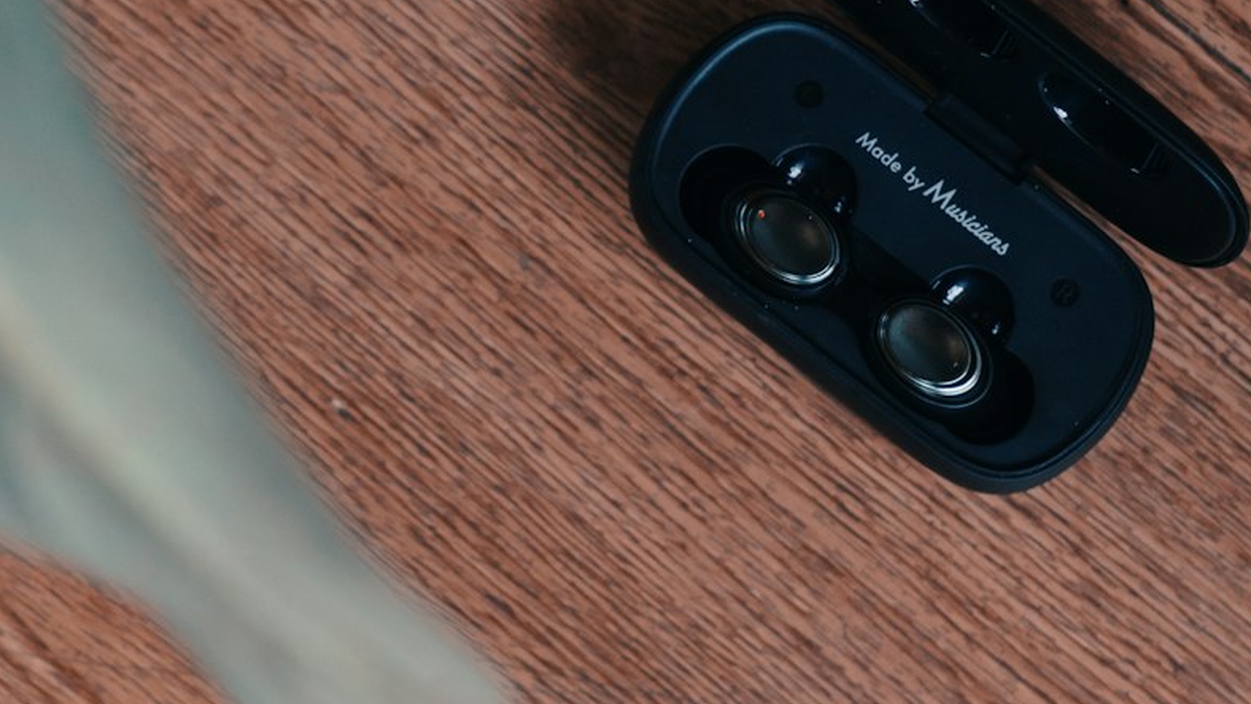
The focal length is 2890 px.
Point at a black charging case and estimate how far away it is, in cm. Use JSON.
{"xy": [932, 201], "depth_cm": 42.1}
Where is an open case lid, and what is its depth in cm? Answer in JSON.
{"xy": [1024, 80], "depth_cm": 41.0}
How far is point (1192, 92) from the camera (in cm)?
41.9
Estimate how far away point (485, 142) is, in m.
0.424
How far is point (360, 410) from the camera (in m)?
0.427
